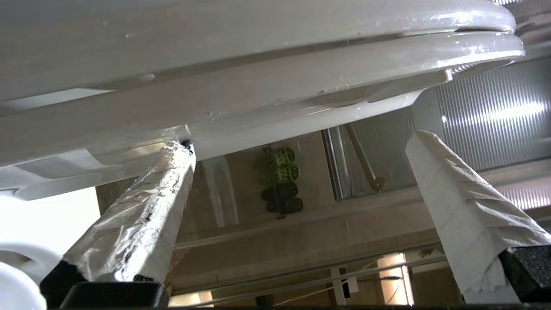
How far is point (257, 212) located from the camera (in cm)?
177.9

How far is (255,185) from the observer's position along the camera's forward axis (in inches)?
69.66

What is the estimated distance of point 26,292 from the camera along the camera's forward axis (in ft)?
0.935

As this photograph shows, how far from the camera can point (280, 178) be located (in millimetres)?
1765

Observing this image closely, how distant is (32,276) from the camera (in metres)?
0.295

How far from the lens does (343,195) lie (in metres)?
1.771

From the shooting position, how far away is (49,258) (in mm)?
319

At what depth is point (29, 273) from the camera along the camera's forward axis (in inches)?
11.51
